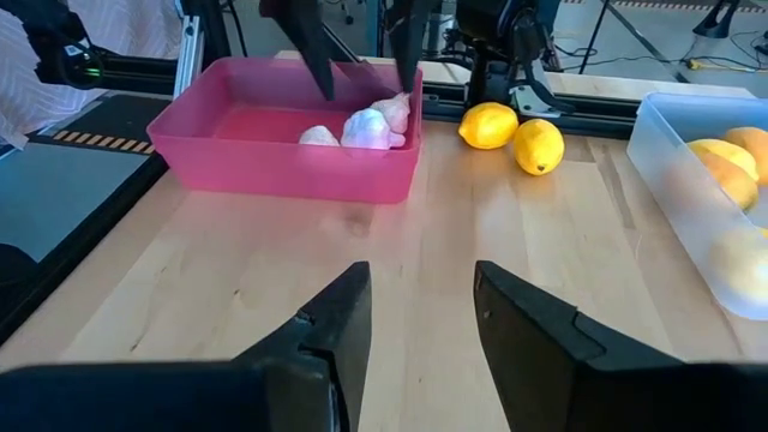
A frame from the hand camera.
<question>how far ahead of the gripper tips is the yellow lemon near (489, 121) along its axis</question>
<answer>348 millimeters</answer>
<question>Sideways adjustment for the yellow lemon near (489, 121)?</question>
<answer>107 millimeters to the right</answer>
